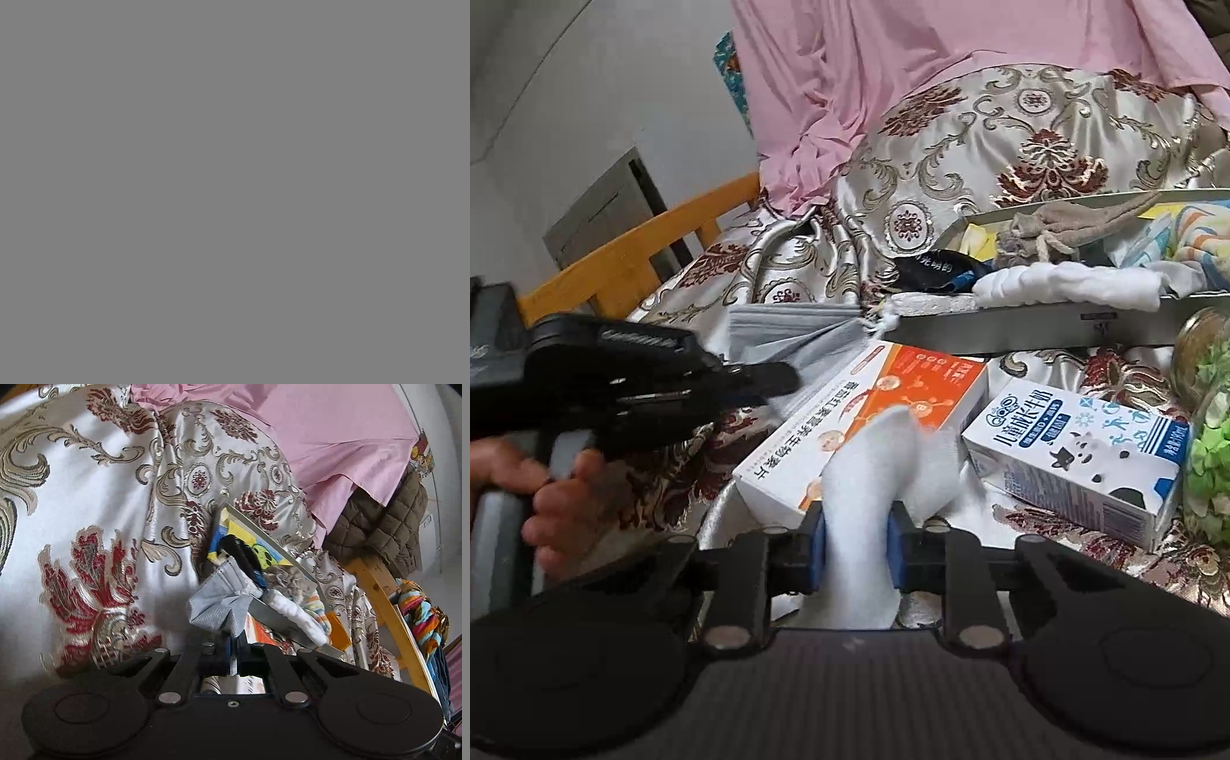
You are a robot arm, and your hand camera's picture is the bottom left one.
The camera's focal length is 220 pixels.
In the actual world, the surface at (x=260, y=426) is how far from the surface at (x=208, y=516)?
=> 466 millimetres
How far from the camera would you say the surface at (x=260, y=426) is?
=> 595 millimetres
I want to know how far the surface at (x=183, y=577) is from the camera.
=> 230 millimetres
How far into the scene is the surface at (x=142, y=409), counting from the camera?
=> 271 millimetres
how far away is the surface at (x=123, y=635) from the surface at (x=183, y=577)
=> 114 millimetres
